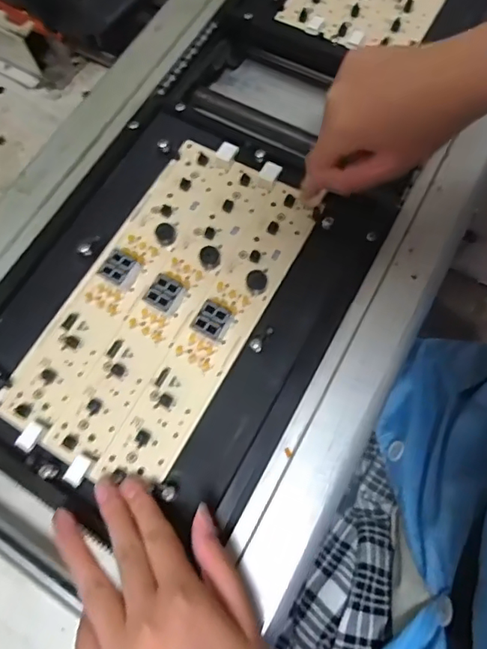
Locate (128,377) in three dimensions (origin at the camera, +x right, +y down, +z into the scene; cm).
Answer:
(-8.2, 3.6, 37.1)

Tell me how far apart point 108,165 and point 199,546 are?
0.292 metres

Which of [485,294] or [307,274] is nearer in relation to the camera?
[307,274]

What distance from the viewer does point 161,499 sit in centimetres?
33.7

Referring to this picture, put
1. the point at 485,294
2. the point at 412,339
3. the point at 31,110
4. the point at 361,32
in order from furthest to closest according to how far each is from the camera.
the point at 485,294 > the point at 31,110 > the point at 361,32 > the point at 412,339

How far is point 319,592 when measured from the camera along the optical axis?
492mm

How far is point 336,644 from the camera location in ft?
1.573

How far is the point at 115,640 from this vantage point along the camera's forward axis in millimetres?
269

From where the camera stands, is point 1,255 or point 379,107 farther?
point 1,255

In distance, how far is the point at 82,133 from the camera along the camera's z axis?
1.357 ft

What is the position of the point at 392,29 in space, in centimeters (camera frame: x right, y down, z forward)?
(13.9, -27.3, 45.2)

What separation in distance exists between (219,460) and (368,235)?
0.633 ft

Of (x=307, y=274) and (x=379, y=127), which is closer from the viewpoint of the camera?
(x=379, y=127)

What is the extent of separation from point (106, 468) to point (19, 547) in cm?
12.4

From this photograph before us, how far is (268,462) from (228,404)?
0.150ft

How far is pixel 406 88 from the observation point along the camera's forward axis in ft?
0.976

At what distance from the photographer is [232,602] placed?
28.5 centimetres

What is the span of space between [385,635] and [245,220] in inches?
14.53

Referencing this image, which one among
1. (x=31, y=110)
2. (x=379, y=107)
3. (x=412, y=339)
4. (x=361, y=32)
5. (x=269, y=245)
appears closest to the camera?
(x=379, y=107)

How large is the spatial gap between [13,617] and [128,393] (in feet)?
0.712

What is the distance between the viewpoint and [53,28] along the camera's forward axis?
51.6 centimetres

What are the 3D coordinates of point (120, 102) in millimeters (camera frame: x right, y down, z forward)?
(-106, -191, 421)

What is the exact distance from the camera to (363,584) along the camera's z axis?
49.6cm
